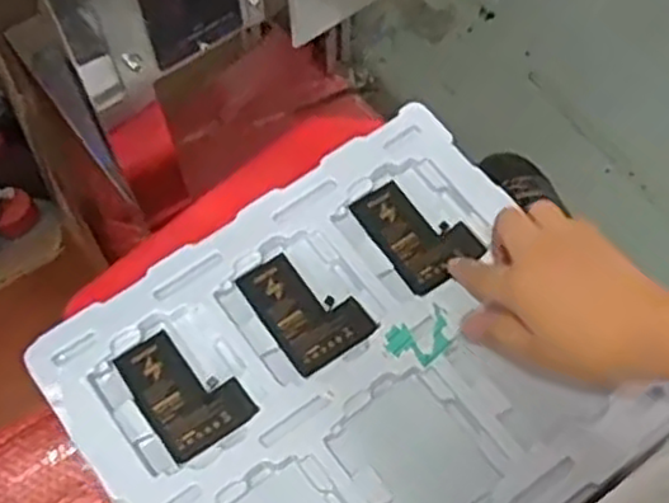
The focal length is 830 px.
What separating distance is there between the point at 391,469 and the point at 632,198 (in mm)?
815

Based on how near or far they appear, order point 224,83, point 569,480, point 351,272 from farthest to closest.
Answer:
point 224,83, point 351,272, point 569,480

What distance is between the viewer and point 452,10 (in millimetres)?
1316

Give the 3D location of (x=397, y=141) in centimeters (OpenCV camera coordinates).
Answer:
(4.5, -7.6, 58.3)

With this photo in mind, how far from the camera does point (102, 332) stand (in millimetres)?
521

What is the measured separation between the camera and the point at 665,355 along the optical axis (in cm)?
41.1

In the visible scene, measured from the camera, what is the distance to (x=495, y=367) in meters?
0.510

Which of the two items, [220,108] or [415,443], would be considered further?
[220,108]

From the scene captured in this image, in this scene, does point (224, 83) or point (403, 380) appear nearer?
point (403, 380)

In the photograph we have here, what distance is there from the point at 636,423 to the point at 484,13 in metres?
0.960

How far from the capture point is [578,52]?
4.259 feet

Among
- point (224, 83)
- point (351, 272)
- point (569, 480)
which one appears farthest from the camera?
point (224, 83)

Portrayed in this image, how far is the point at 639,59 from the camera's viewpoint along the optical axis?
127.8 centimetres

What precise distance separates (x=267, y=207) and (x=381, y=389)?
14.5 centimetres

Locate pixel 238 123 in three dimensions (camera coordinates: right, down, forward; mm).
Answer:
(-133, -175, 1169)

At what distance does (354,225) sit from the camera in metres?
0.558

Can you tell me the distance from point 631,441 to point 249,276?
260 mm

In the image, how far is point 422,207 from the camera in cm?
57.1

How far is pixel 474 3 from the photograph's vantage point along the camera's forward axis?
4.362 ft

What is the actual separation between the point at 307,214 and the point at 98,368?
6.57 inches

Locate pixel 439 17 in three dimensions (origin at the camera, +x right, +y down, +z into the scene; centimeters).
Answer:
(16.3, -35.8, 130.5)

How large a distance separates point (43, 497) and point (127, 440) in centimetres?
53.9
